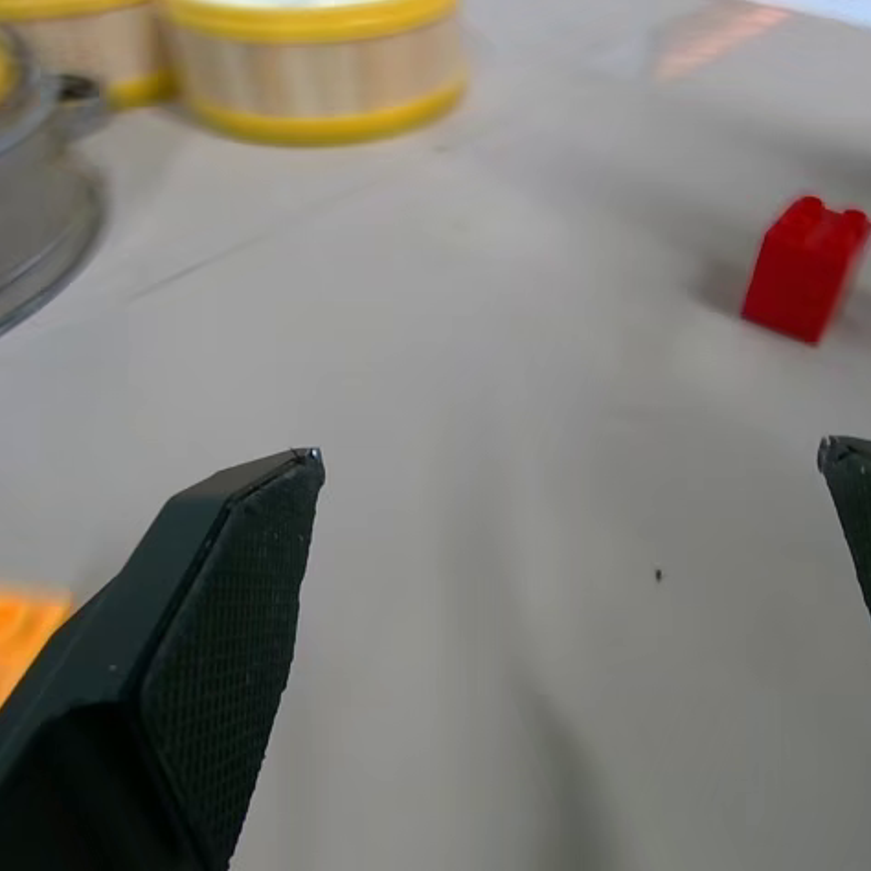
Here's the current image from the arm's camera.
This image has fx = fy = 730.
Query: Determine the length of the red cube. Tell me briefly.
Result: It's 4.8 centimetres long.
